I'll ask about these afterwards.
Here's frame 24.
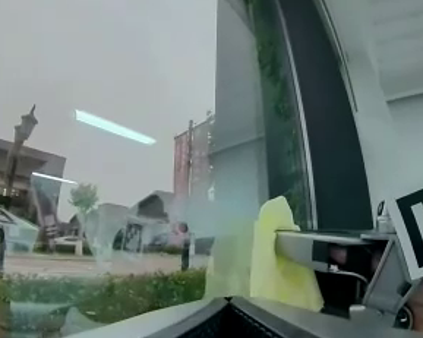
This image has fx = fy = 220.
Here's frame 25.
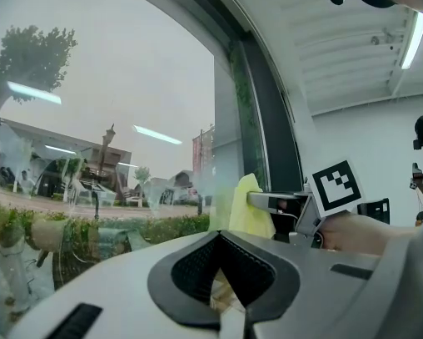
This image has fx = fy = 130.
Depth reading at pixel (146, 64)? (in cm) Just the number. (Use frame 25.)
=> 39.8
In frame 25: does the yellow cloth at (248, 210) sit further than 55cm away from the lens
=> no
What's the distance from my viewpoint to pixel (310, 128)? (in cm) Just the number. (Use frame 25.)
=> 117.5
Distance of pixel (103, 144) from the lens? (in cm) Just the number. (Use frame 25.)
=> 31.2
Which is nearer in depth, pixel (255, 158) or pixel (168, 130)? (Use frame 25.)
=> pixel (168, 130)
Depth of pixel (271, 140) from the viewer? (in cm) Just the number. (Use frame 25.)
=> 52.3
